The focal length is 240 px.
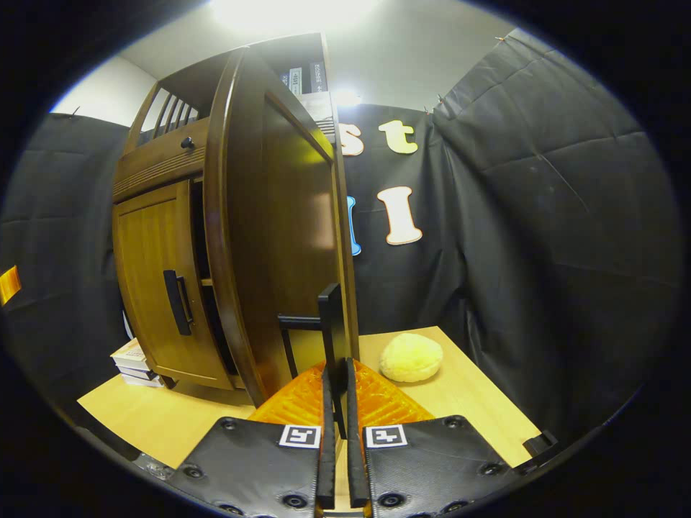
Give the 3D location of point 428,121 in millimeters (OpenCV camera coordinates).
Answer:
(529, -979, 1145)

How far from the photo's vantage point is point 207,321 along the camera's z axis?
0.388 metres

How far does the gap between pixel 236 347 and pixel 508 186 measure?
911 millimetres

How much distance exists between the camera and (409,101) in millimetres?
1168

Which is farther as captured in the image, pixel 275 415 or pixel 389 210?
pixel 389 210

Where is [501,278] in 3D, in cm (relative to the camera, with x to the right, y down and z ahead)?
(62.2, 8.2, 76.8)

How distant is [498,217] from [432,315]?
0.710 metres

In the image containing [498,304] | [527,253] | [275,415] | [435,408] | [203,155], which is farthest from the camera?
[498,304]

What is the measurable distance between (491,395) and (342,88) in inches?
72.60

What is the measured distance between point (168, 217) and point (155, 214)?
44mm

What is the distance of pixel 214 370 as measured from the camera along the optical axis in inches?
16.03

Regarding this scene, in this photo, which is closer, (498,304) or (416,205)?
(498,304)

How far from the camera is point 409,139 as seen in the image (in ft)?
3.753

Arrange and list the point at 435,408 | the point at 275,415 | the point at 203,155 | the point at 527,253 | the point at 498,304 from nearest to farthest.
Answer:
the point at 275,415
the point at 203,155
the point at 435,408
the point at 527,253
the point at 498,304

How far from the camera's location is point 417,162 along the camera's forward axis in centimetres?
113.8

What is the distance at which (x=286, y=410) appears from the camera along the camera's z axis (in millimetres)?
76

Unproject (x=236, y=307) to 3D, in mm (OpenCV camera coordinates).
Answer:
(-58, 29, 110)

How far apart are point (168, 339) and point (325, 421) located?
1.816 feet

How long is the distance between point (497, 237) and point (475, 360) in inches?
24.93

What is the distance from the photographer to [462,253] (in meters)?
1.017

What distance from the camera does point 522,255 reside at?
0.644 metres

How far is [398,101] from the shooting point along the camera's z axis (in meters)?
1.167
